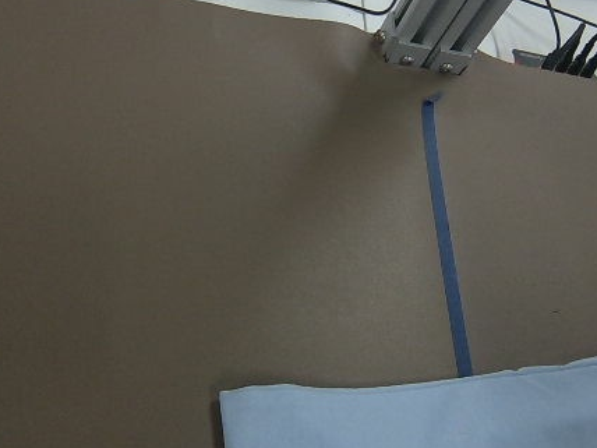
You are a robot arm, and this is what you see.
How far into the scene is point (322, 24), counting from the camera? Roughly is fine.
approx. 48 centimeters
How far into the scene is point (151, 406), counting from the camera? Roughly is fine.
approx. 33 centimeters
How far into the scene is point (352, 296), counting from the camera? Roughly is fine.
approx. 39 centimeters
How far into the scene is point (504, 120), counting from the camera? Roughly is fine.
approx. 49 centimeters
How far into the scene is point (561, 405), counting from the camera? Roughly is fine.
approx. 39 centimeters
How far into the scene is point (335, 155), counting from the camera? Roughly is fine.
approx. 43 centimeters
